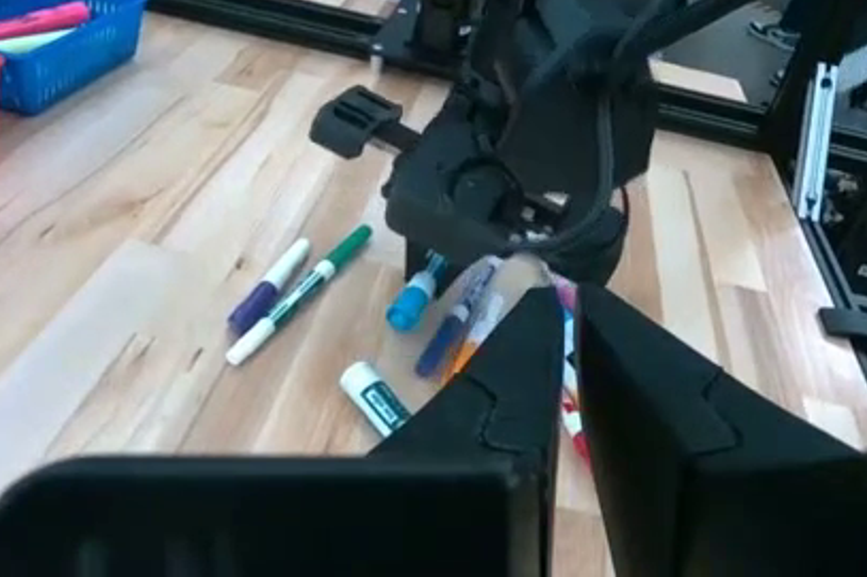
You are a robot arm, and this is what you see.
<question>how much to nudge the hand left or right for the green cap at x=356, y=239
Use cm.</question>
<answer>left by 11.3</answer>
<question>Guess how far the green cap at x=356, y=239 is from the lens. Use cm. Digits only.</question>
<answer>46.2</answer>
